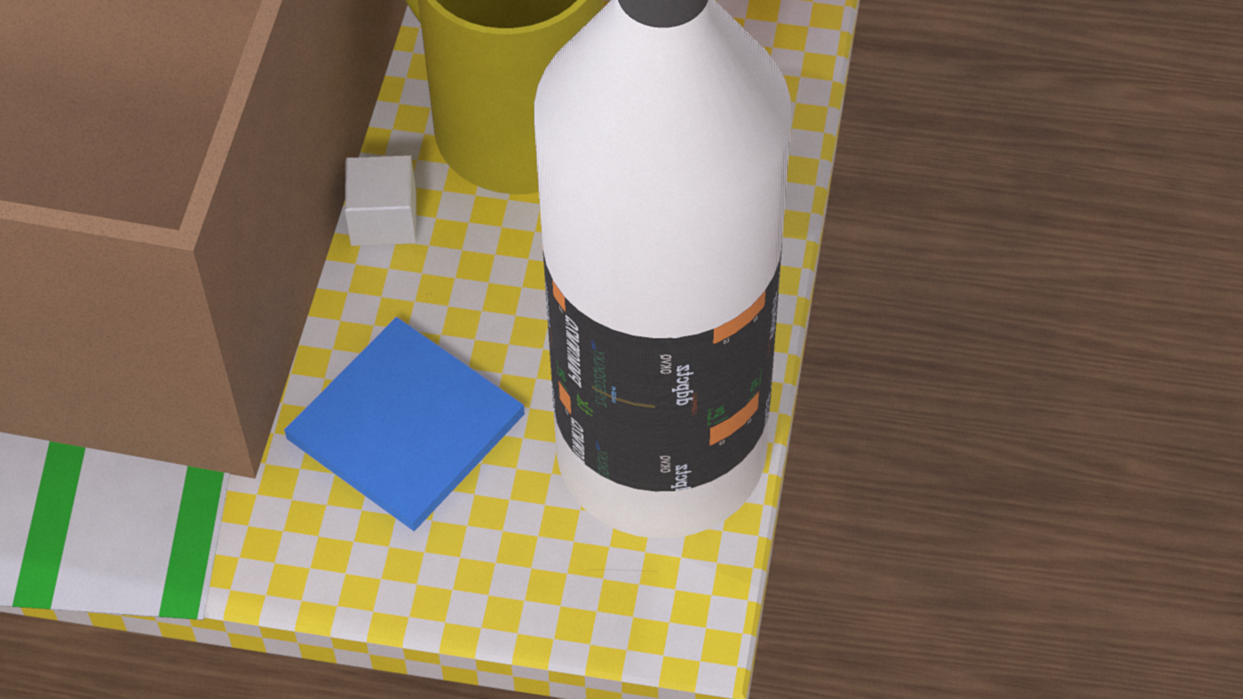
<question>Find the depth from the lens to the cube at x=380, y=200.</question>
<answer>111.6 centimeters</answer>
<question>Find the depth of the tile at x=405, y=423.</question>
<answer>108.1 centimeters</answer>
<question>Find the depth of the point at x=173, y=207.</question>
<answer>114.6 centimeters</answer>
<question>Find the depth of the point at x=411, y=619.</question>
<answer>104.2 centimeters</answer>
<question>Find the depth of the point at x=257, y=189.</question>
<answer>100.4 centimeters</answer>
